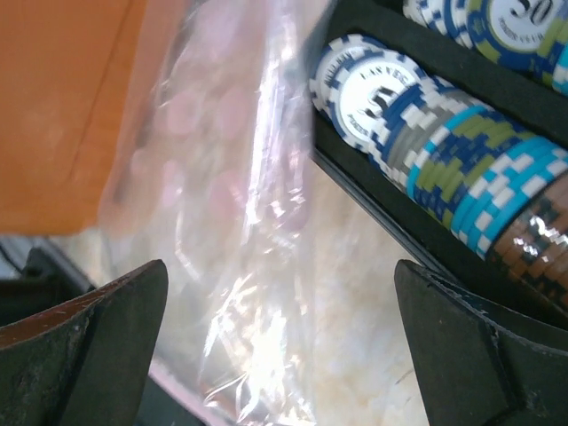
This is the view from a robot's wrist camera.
camera range to pixel (28, 403) (cm):
7.0
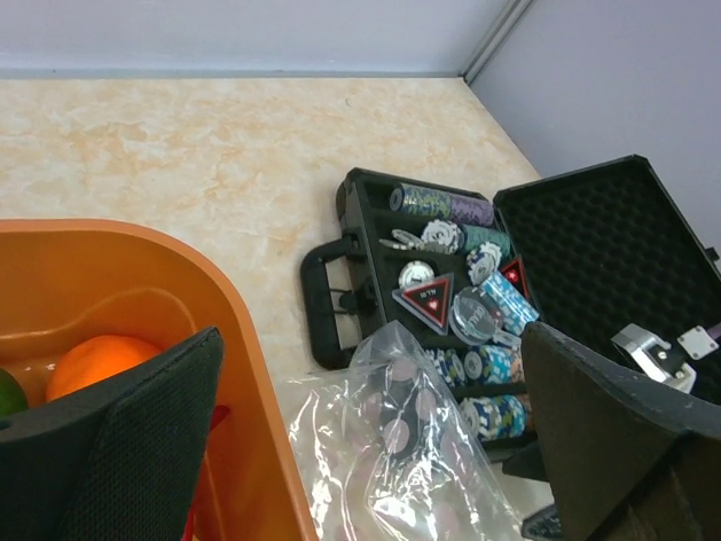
camera range to pixel (34, 89) (cm):
50.3
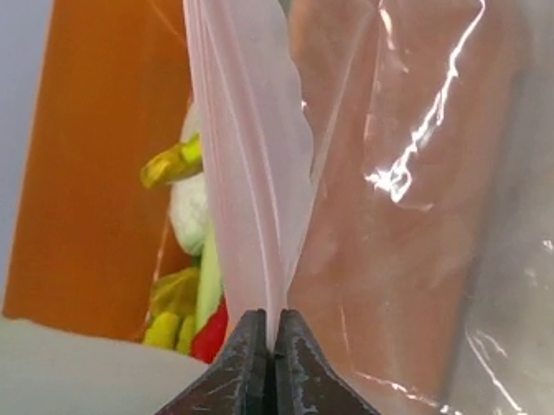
camera range to pixel (483, 208) (cm):
38.1
